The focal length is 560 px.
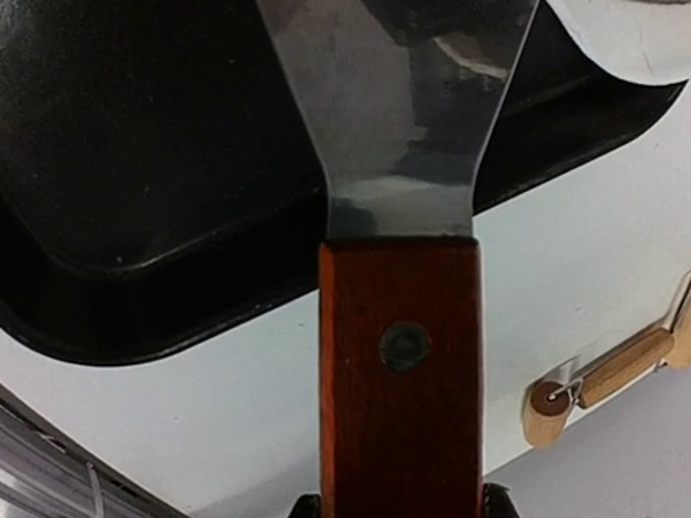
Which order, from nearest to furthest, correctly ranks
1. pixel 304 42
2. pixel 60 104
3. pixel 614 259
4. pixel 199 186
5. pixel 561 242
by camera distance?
pixel 304 42, pixel 60 104, pixel 199 186, pixel 561 242, pixel 614 259

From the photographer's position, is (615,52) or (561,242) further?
(561,242)

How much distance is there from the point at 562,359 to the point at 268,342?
0.702ft

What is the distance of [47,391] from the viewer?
18.1 centimetres

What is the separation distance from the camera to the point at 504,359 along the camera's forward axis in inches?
11.80

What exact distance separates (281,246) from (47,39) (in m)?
0.087

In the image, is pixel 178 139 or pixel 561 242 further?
pixel 561 242

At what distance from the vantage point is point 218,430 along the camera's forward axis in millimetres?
236

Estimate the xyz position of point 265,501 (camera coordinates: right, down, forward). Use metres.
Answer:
(-0.049, 0.142, 0.304)

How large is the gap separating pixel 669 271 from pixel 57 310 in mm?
348

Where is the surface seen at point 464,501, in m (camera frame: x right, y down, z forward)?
(0.016, 0.035, 0.073)

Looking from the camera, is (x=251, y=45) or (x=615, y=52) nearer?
(x=251, y=45)

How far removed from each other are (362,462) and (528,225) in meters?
0.175

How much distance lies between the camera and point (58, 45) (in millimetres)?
110

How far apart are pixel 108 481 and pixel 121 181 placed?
168mm

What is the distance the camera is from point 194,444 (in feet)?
0.781

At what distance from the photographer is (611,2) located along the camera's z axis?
0.489 feet

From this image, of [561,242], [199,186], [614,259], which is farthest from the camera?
[614,259]

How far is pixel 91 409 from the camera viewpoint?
0.196 m

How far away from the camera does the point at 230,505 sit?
0.293 m

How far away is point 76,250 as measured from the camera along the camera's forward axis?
148 mm

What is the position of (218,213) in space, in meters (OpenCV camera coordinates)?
(-0.037, -0.013, 0.159)

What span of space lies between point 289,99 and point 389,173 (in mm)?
75
